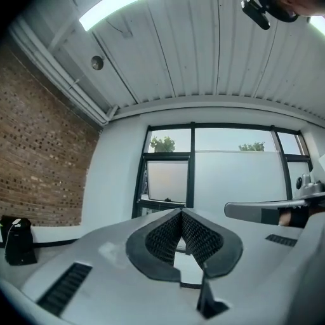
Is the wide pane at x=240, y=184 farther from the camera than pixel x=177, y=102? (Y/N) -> N
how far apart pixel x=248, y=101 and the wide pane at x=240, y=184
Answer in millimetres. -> That's roughly 1399 millimetres.
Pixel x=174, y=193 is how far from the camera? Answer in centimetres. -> The camera is 170.6 centimetres from pixel x=174, y=193.
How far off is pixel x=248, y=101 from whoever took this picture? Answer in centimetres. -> 103.1 centimetres, roughly.
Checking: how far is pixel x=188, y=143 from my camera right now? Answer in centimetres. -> 166.2 centimetres from the camera.
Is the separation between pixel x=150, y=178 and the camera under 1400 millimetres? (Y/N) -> N
